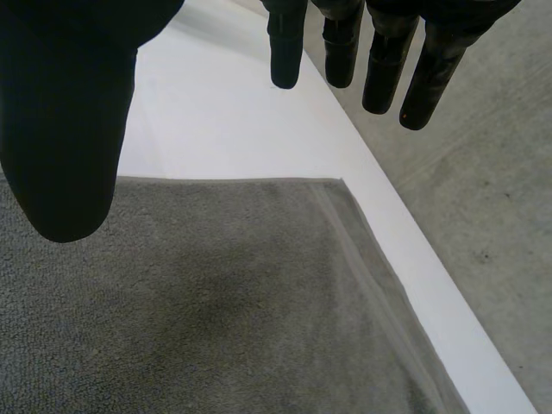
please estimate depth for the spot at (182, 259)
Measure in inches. 12.5 in
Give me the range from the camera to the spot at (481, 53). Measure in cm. 62.7 cm
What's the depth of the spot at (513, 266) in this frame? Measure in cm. 59.5 cm
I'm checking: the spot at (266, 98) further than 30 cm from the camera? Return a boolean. true
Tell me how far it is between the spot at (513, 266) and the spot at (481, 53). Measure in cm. 39.5 cm
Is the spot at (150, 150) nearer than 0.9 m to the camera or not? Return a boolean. true
